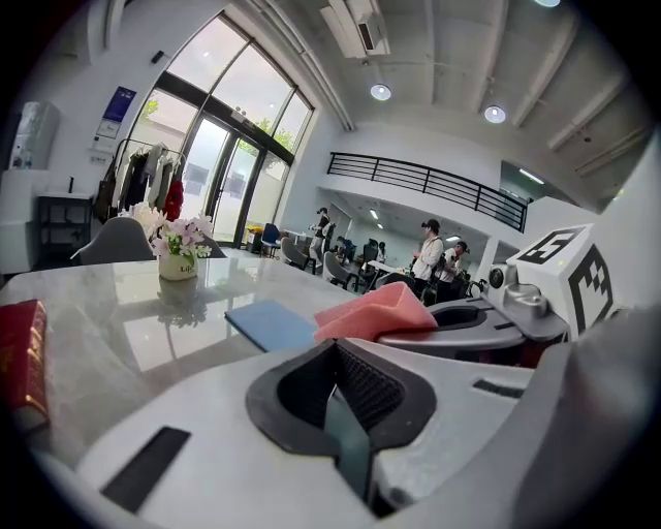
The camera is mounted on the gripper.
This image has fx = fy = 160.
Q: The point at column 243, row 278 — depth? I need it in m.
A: It's 0.54 m away.
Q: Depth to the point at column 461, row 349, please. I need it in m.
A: The depth is 0.07 m.
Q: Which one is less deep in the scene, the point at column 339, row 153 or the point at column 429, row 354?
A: Closer: the point at column 429, row 354
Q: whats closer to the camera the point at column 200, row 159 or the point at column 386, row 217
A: The point at column 200, row 159 is the nearer one.
